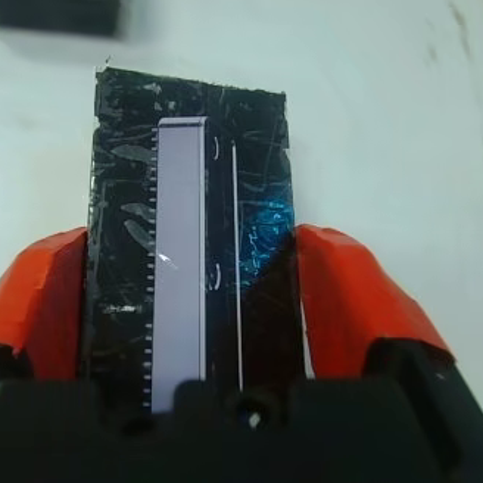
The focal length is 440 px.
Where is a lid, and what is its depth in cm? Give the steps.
Position in the image: (186, 147)
Endpoints: (88, 238), (293, 244)
Size in pixels = sqrt((293 - 88)^2 + (244 - 238)^2) = 205 px
True size ≈ 5.4 cm
Depth = focal length * true size / size in pixels = 440 * 5.4 / 205 = 11.6 cm
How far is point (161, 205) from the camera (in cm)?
11.8
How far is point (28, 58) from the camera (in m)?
0.16
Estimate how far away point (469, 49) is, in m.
0.20
